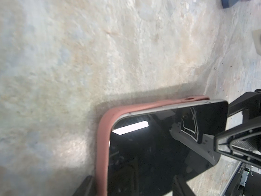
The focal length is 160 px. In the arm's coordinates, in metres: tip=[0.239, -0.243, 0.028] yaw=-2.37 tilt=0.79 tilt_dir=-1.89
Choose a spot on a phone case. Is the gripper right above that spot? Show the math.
Phone case: at (101, 144)
Spot straight below the gripper: (124, 178)
Error right in the picture ≈ -0.013 m
Error up in the picture ≈ 0.024 m
Picture right, in the arm's axes = (cos(yaw), sin(yaw)) = (cos(-2.37), sin(-2.37)) = (-0.717, -0.697)
Picture up, in the arm's axes = (-sin(yaw), cos(yaw)) = (0.697, -0.717)
Move = error right · picture right + error up · picture up = -0.013 · (-0.717, -0.697) + 0.024 · (0.697, -0.717) = (0.026, -0.008) m
New position = tip + move = (0.239, -0.243) + (0.026, -0.008) = (0.265, -0.251) m
Distance to move = √(0.026² + (-0.008)²) = 0.027 m
Lined up (within 0.02 m)? 0.027 ≥ 0.02, so no
